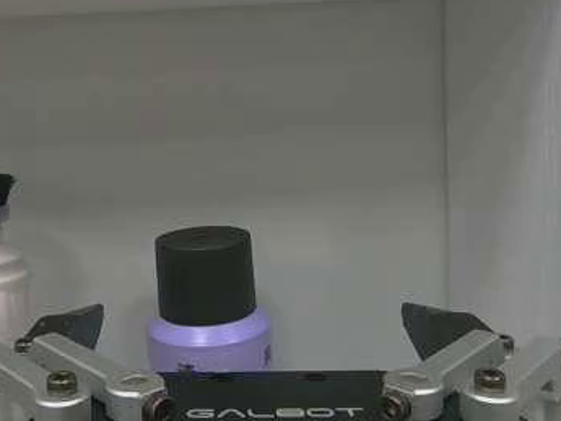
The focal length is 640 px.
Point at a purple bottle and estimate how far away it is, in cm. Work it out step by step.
Location: (212, 327)
Endpoints: (158, 299), (254, 299)
Apparent span = 254 − 158 = 96 px
Physical span ≈ 3.3 cm
Distance = focal length × physical span / apparent span = 640 × 3.3 / 96 = 22.0 cm
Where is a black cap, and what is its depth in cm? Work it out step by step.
Location: (205, 262)
Endpoints: (201, 228), (209, 324)
Apparent span = √((209 − 201)² + (324 − 228)²) = 96 px
Physical span ≈ 3.4 cm
Distance = focal length × physical span / apparent span = 640 × 3.4 / 96 = 22.7 cm
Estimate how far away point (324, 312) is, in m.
0.286
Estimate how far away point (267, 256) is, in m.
0.282
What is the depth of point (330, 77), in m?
0.273
